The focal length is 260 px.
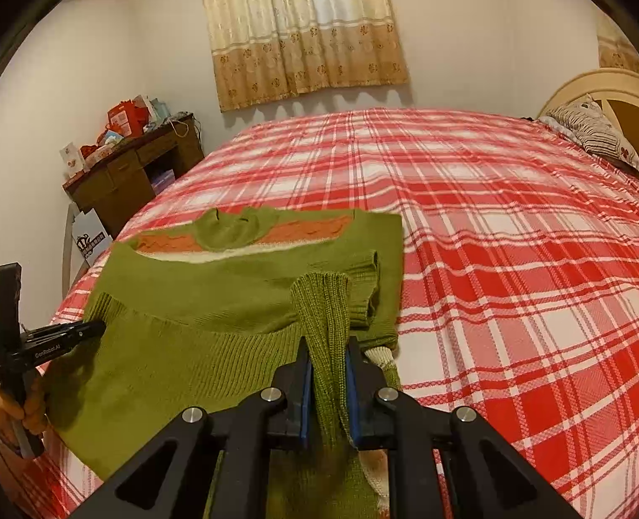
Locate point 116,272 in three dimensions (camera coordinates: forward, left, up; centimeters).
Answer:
(27.1, 28.0, -1.2)

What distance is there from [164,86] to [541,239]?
275.2 centimetres

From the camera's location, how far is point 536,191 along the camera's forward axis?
0.310m

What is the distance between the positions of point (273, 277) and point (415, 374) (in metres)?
0.145

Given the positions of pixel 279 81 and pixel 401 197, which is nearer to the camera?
pixel 401 197

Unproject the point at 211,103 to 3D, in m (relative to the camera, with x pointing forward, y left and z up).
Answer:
(1.805, 0.945, 1.389)

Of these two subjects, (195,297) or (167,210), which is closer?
(195,297)

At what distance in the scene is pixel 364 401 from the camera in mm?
72

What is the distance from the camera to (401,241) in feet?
0.782

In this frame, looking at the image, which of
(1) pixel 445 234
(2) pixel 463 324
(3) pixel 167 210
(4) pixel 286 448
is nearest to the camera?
(4) pixel 286 448

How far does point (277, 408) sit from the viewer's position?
69 millimetres

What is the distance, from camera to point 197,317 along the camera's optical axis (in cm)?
20.1

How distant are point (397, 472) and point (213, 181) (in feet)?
1.972

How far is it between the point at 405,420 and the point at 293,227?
0.888 ft

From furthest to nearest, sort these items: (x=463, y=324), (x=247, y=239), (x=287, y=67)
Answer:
1. (x=287, y=67)
2. (x=247, y=239)
3. (x=463, y=324)

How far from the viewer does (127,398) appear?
0.473ft

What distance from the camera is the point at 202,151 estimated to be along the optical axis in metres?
2.099

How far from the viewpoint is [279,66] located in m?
1.541

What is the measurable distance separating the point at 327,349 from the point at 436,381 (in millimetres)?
96

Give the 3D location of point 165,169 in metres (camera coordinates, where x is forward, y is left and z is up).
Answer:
(1.802, 1.297, 0.784)

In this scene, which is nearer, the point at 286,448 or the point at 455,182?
the point at 286,448

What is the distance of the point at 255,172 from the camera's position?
20.73 inches

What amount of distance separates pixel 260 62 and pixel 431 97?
135.2 cm
